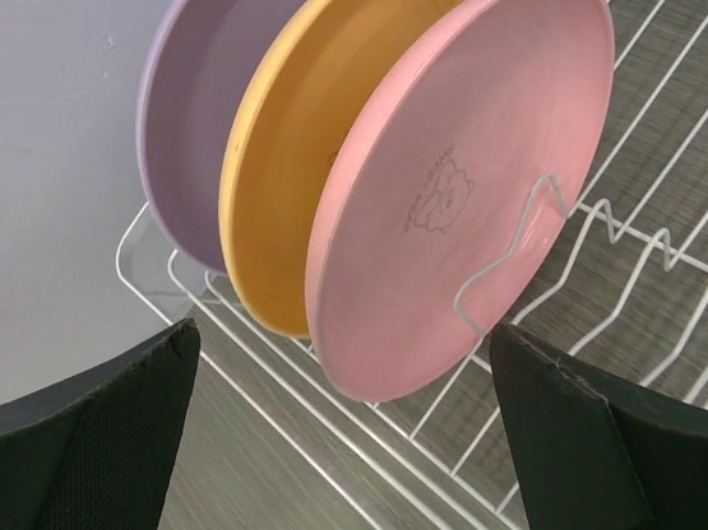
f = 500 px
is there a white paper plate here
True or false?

false

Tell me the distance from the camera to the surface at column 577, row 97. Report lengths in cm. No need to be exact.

24

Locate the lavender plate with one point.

column 194, row 92

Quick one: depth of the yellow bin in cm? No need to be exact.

no yellow bin in view

